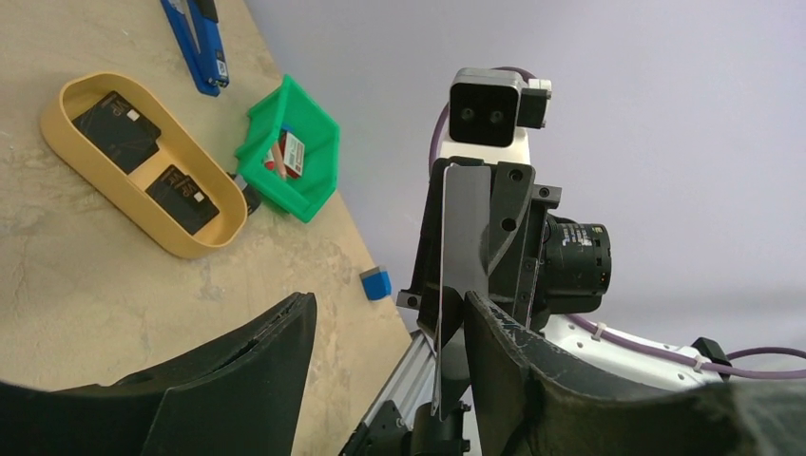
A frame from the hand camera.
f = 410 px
- lateral correction for the black card near (116, 127): Left.
- left/right shift for the tan oval tray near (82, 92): Left: 11.2 inches.
- forward end effector travel left to the black card near (116, 127): 10.0 inches.
